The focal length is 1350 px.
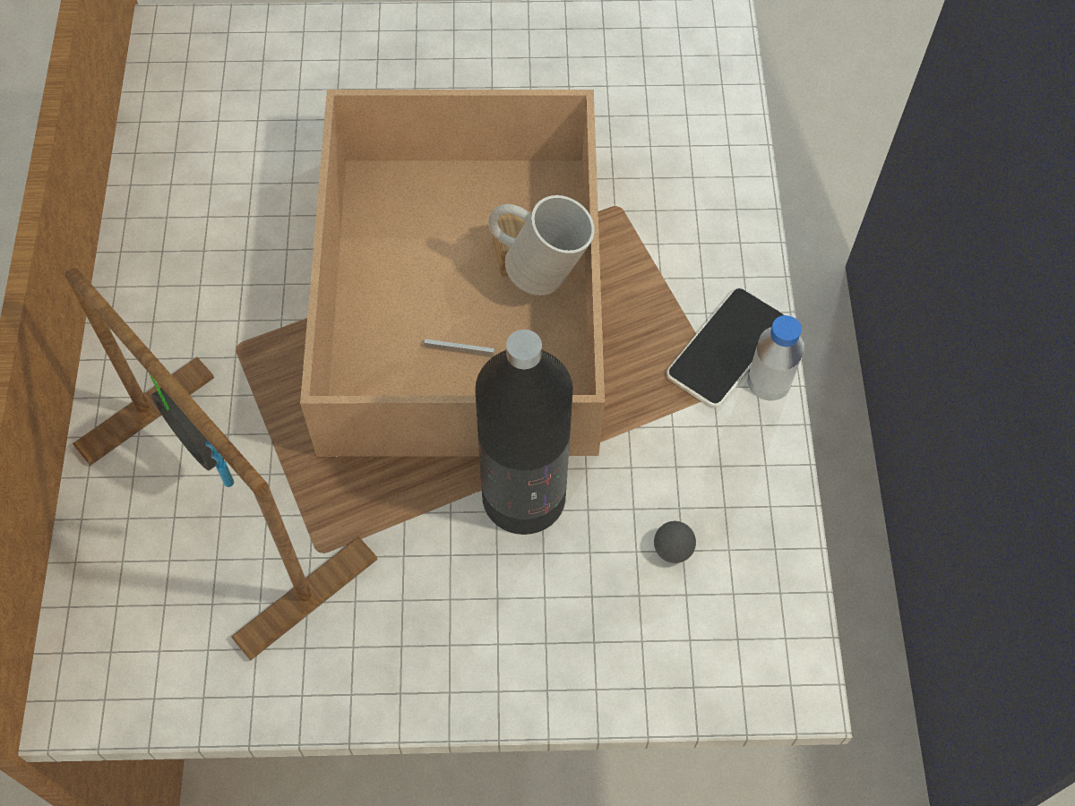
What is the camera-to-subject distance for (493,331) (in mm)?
1510

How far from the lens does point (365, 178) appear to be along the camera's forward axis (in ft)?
5.28

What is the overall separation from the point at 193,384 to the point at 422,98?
40.8 centimetres

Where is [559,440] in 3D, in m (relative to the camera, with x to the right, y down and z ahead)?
(0.020, 0.034, 1.238)

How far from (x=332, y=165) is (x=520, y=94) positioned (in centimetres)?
22.4

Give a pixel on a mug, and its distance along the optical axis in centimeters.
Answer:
(536, 255), 141.4 centimeters

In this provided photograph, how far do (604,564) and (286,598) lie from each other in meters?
0.32

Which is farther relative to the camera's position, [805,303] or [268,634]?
[805,303]

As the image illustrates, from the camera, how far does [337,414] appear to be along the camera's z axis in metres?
1.35

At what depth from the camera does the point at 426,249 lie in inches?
61.47

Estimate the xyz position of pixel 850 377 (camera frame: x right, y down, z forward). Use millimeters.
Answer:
(517, -42, 2235)

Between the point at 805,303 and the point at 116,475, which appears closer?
the point at 116,475

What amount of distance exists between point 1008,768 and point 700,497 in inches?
21.28

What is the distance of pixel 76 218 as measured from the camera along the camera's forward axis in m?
1.49

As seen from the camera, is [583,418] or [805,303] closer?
[583,418]

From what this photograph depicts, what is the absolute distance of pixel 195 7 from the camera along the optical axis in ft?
5.71

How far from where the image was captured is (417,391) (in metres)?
1.47

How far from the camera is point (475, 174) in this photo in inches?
63.51
